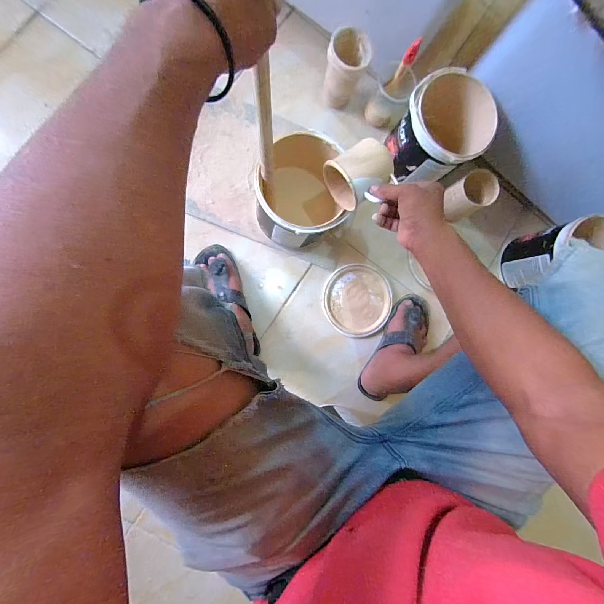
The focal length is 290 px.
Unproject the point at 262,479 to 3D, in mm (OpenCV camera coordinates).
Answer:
(-33, 148, 244)

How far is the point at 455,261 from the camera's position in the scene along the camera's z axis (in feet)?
1.211

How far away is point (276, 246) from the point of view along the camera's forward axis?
0.702 m

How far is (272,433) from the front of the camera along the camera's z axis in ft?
0.841

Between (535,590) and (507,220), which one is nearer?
(535,590)

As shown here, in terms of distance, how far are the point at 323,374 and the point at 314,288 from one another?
208 mm

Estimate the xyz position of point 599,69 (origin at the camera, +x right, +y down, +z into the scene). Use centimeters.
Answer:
(57.6, -44.9, 56.6)

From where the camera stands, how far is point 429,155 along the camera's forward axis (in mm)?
606

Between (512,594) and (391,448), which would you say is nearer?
(512,594)

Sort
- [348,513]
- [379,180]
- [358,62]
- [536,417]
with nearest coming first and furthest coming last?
[536,417]
[348,513]
[379,180]
[358,62]

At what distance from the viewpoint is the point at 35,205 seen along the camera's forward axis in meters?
0.115

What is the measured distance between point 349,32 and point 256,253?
0.495 m

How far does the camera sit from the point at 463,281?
358 mm

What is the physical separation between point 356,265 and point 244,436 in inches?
22.25

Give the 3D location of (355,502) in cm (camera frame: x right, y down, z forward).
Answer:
(6.1, 22.5, 32.9)

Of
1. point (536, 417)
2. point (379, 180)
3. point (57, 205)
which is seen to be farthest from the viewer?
point (379, 180)

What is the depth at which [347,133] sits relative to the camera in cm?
73.2

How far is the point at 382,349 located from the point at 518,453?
32.8 cm

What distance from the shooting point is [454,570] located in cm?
19.5

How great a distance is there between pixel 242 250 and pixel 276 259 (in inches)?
3.27

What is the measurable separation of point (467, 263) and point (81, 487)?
0.401 meters

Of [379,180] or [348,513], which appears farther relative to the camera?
[379,180]

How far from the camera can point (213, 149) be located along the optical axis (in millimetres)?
695
